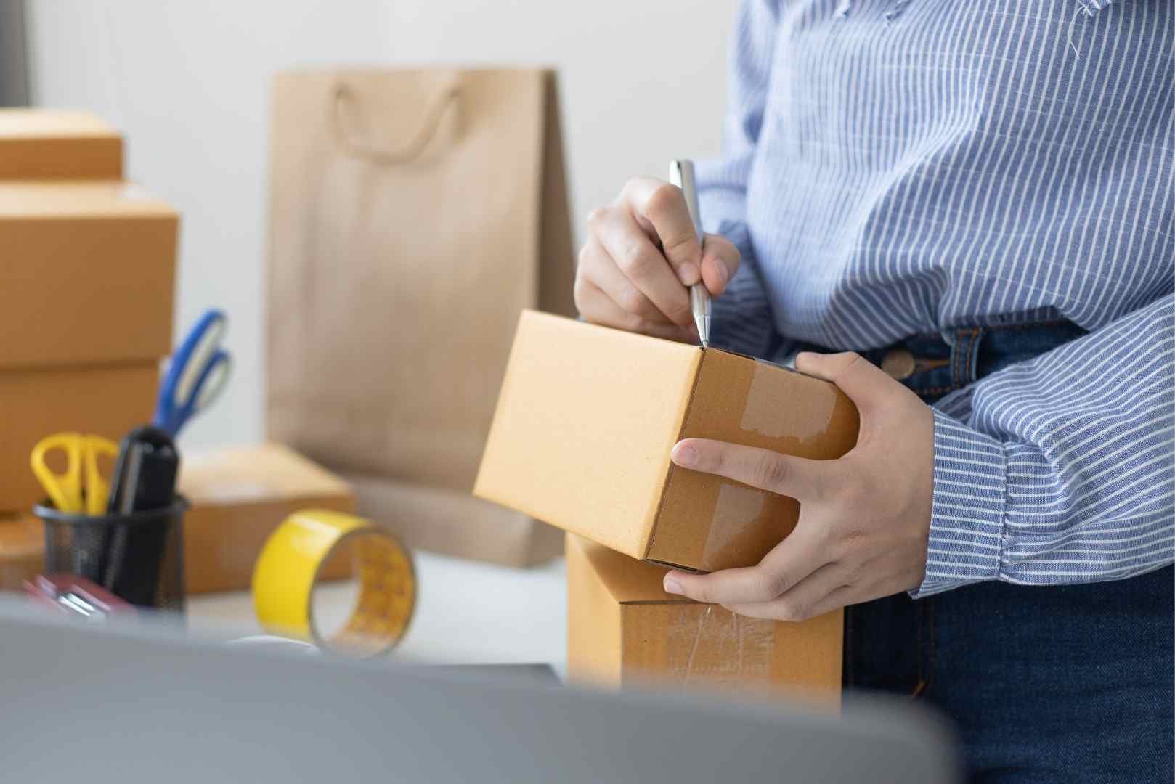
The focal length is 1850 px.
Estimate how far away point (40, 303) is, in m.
1.39
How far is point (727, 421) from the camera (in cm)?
97.9
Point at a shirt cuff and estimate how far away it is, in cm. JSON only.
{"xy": [964, 508], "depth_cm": 102.5}
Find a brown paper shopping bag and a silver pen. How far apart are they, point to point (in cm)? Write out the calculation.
Brown paper shopping bag: pixel (412, 281), depth ≈ 162.5 cm
Silver pen: pixel (699, 288), depth ≈ 112.8 cm
Gap in the image plane ≈ 22.5 cm
Depth gap = 162.5 - 112.8 = 49.7 cm
Distance = √(gap in the image plane² + depth gap²) = √(22.5² + 49.7²) = 54.6 cm
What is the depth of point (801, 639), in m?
1.03
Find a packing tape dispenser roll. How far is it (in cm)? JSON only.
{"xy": [301, 577], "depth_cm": 130.6}
